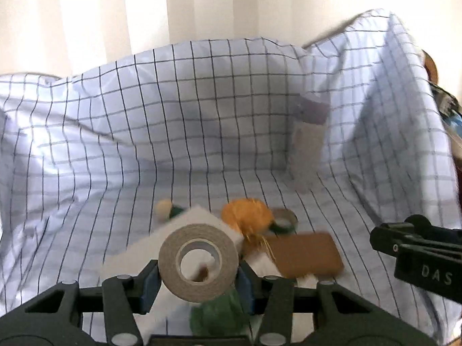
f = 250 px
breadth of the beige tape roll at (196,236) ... 4.4 cm
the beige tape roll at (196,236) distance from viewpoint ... 14.1 cm
